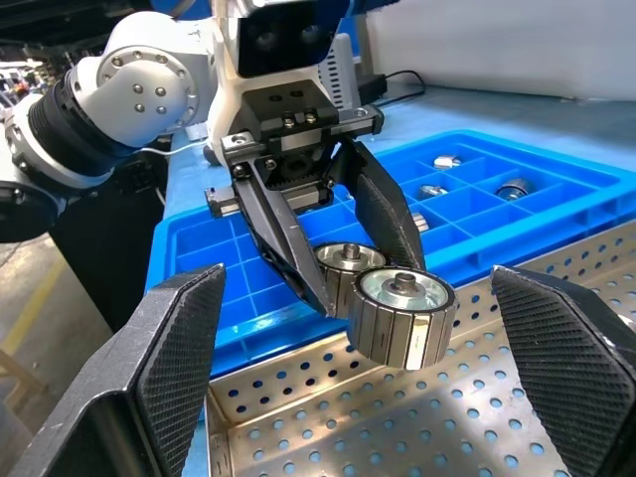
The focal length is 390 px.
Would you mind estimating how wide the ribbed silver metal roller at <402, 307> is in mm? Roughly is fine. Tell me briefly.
About 33 mm.
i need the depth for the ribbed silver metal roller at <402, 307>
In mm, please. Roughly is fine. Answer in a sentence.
Its depth is about 120 mm.
